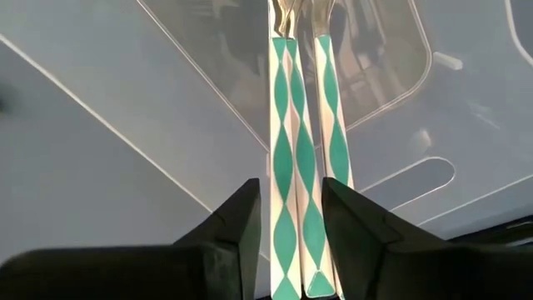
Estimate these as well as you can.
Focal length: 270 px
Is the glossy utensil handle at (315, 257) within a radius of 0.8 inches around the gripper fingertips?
no

